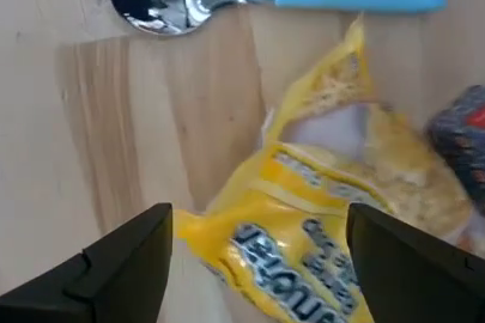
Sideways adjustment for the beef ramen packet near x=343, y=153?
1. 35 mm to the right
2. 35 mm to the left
1
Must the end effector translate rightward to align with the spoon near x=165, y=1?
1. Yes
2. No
2
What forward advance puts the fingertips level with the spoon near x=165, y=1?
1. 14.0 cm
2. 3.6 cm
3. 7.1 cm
3
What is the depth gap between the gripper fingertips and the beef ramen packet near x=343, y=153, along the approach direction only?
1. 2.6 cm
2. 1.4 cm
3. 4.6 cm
3
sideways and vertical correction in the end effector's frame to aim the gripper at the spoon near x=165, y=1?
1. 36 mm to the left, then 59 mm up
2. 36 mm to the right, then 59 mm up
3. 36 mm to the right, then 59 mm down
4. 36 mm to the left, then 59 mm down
1
